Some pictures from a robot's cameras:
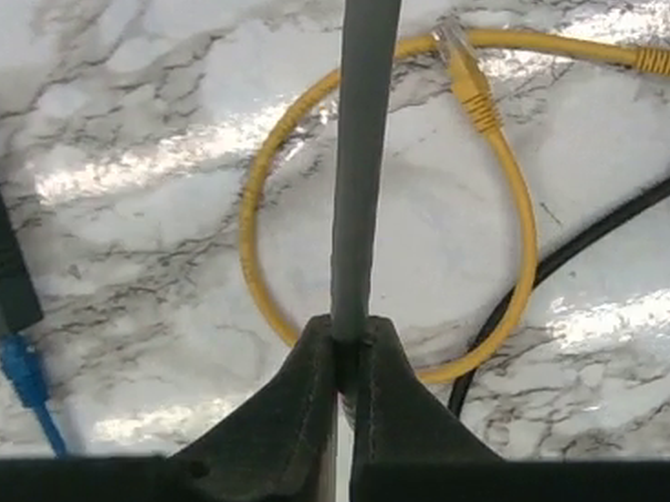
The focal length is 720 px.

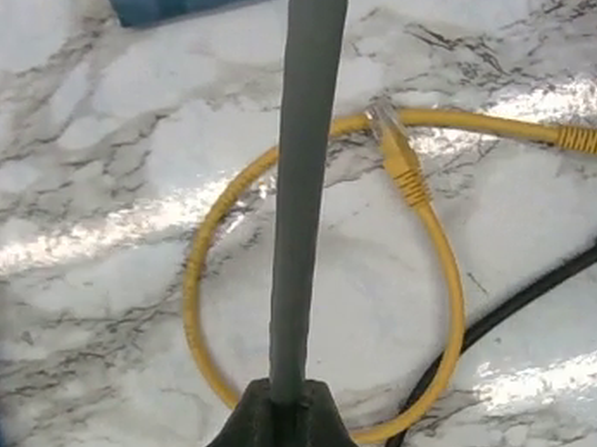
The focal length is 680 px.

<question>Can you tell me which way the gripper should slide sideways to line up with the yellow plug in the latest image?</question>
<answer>right</answer>
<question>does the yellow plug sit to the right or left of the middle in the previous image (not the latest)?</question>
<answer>right</answer>
